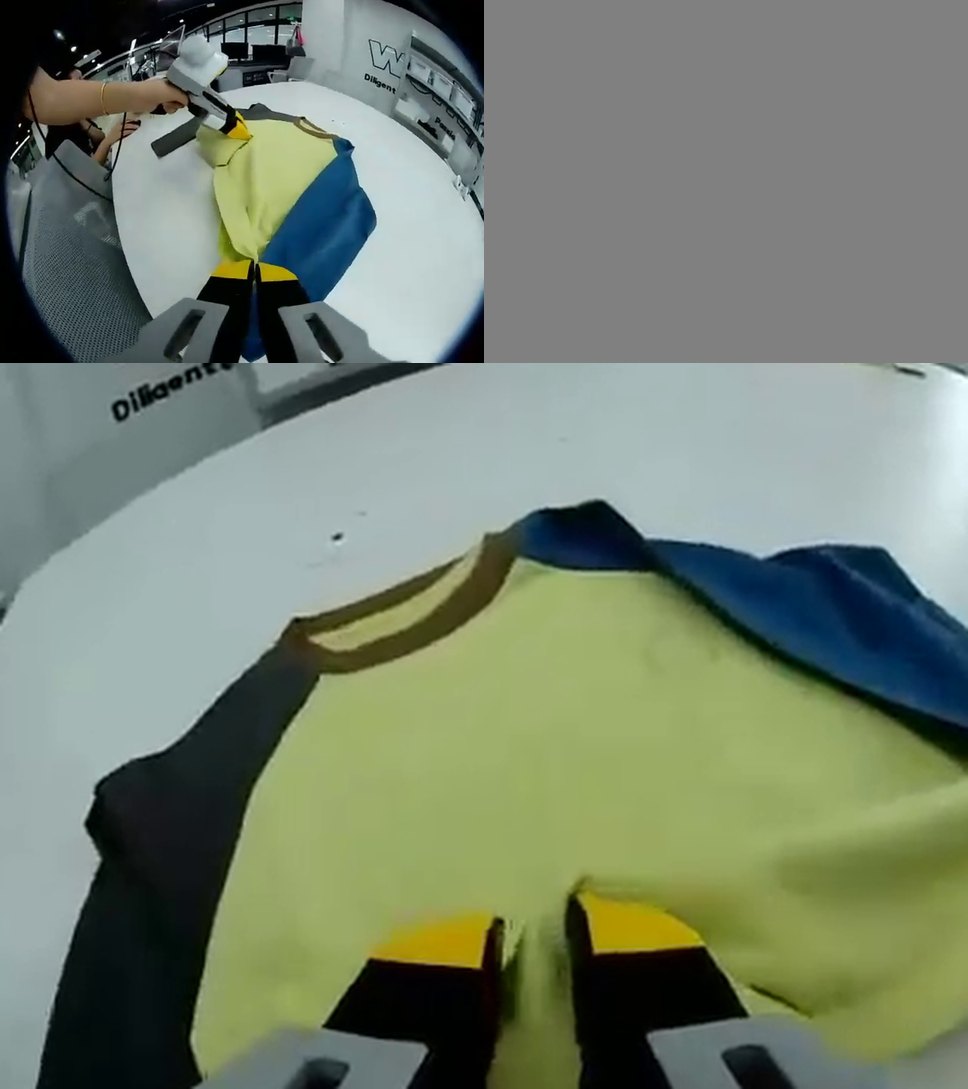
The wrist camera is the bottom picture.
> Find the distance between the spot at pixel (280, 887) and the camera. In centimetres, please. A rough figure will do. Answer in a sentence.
The range from the camera to the spot at pixel (280, 887) is 17 centimetres.
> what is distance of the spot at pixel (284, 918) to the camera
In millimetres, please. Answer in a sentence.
The spot at pixel (284, 918) is at a depth of 158 millimetres.
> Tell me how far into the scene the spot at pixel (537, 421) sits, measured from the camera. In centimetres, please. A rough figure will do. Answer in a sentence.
The range from the camera to the spot at pixel (537, 421) is 45 centimetres.
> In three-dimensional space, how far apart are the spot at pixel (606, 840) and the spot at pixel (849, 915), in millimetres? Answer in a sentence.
As the crow flies, the spot at pixel (606, 840) to the spot at pixel (849, 915) is 80 millimetres.
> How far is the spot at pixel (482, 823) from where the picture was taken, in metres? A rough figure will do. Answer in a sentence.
The range from the camera to the spot at pixel (482, 823) is 0.17 metres.
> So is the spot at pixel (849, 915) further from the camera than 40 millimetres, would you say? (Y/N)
Y
